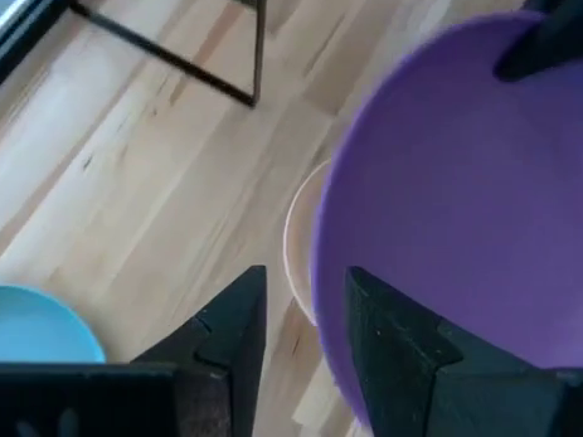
**what side of the teal plate at (0,324) is the gripper on, horizontally speaking, in this image?**
Right

**With the teal plate at (0,324) as the destination, does the purple plate at (495,204) travel closer to the camera or farther from the camera?**
Farther

**The purple plate at (495,204) doesn't move. Which direction in the frame, up or down, does the teal plate at (0,324) have to travel to reach it?**
Up

**Going by the image alone, is the purple plate at (495,204) on the right or the left of the teal plate at (0,324)?**
Right

